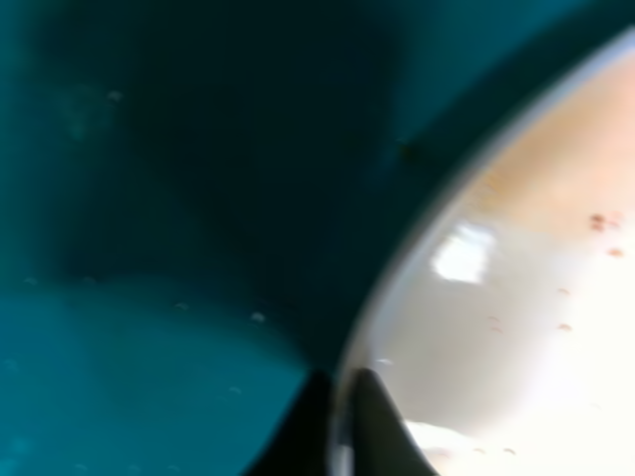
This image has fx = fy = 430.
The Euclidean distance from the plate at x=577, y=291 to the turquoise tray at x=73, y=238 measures 10.5 cm.
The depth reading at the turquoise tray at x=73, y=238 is 8.3 cm.
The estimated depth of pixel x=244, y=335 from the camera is 9.5 cm.
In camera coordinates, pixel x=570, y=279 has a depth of 9.2 cm.
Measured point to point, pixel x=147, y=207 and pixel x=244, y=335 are 3.4 cm apart.
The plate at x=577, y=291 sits 9.3 cm from the camera.
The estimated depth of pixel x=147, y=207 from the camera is 8.0 cm.
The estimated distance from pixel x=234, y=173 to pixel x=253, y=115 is 1.1 cm.
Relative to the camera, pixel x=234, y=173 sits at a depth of 7.8 cm.
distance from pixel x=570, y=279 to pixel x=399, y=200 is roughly 4.5 cm
